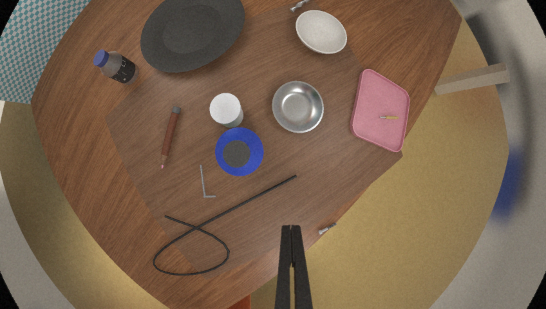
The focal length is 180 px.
Measured from the camera, the hex key at (203, 185) is 31.8 cm away.
Out of the bottle at (239, 151) and the cylinder at (226, 110), closest to the camera is the bottle.
From where the picture was taken, the tray at (378, 104) is about 34.6 cm away.
The camera is separated from the point at (441, 212) by 145.6 cm.
Between the marker at (169, 134) and the point at (409, 138), the more distant from the lens is the point at (409, 138).
The image puts the bolt at (326, 228) at a depth of 34.8 cm.
The estimated depth of the point at (136, 38) from the camera is 28.0 cm.
A straight line from the bowl at (297, 107) to the bottle at (239, 151) would be 17.4 cm long.
